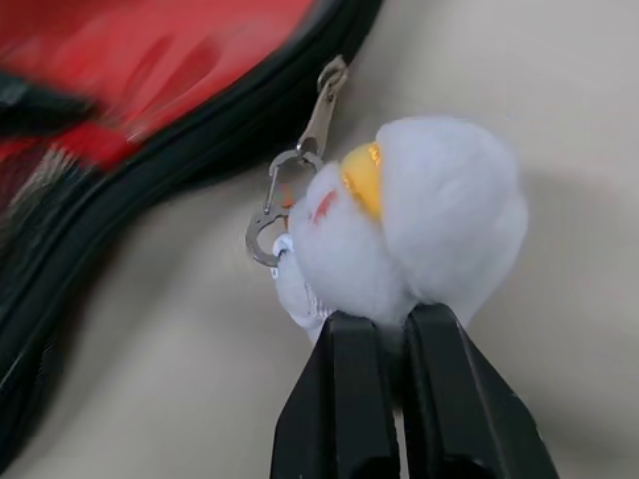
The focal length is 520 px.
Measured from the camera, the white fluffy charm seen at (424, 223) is 8.4 cm away.
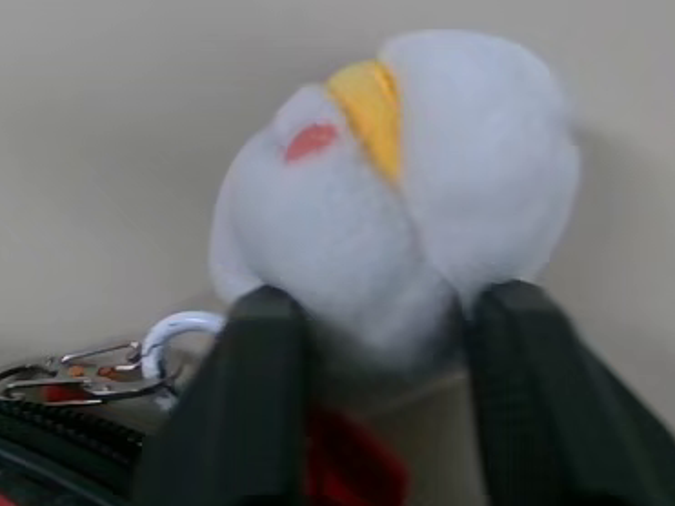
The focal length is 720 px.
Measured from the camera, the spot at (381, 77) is 9.3 cm away.
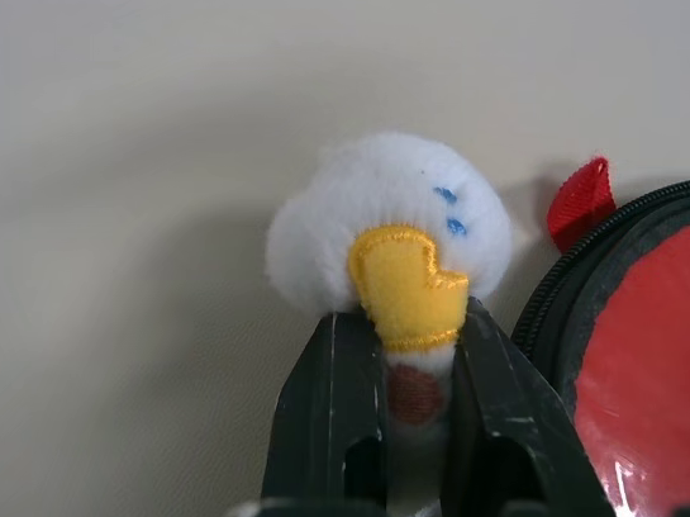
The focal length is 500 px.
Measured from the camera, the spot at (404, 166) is 8.0 cm away.
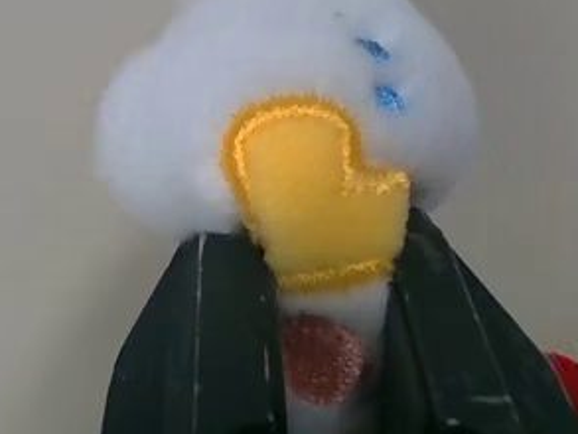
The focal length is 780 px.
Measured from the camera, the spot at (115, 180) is 9.2 cm away.
